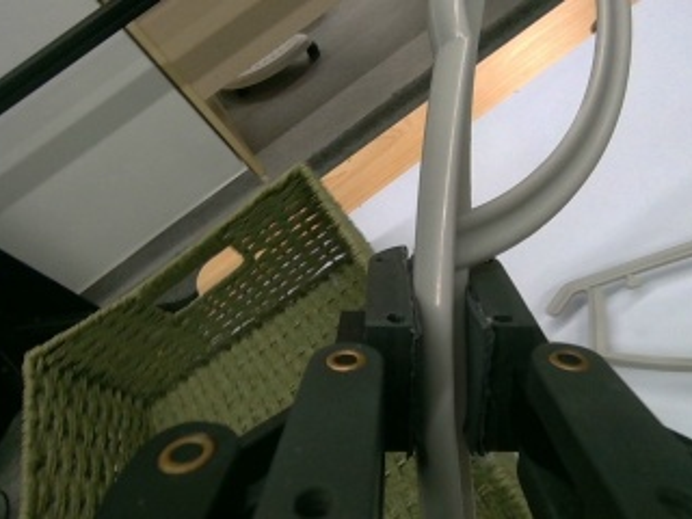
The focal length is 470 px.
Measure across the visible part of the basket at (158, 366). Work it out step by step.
Physical size ≈ 25.7 cm
Edge pixels: (24, 472), (361, 238)
Size in pixels = √((361 - 24)² + (472 - 238)²) = 410 px
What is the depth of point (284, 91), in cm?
178.5
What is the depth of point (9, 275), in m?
1.085
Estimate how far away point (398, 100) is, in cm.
150.2
